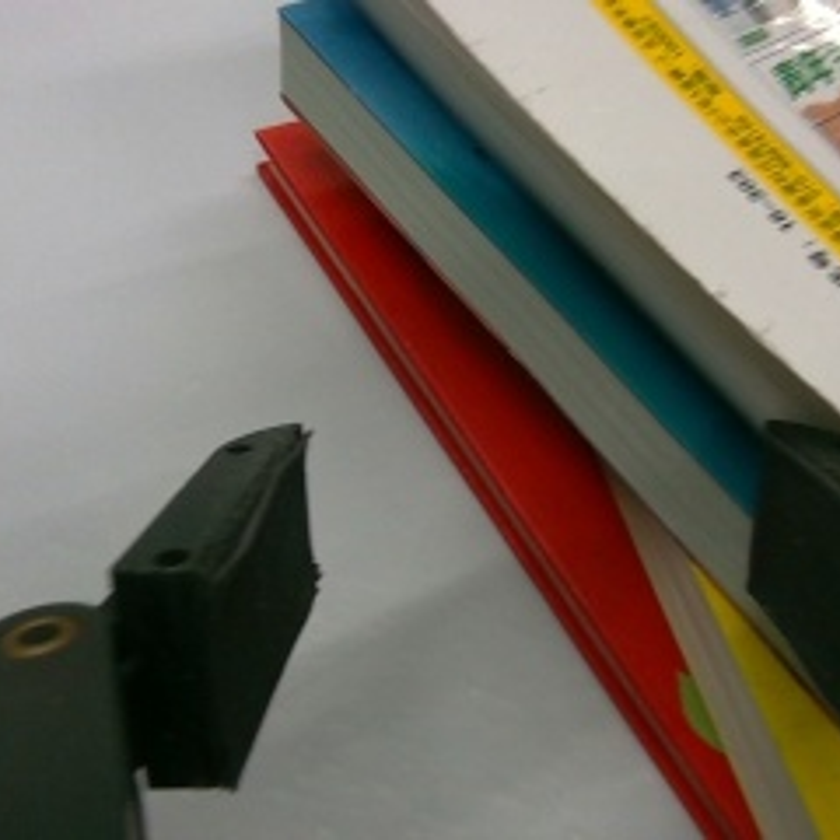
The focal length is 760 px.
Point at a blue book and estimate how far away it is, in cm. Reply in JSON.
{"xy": [659, 421], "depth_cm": 11.5}
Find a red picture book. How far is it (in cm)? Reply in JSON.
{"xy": [530, 463], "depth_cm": 14.6}
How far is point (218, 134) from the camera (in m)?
0.20
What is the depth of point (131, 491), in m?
0.14
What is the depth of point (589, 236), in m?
0.12
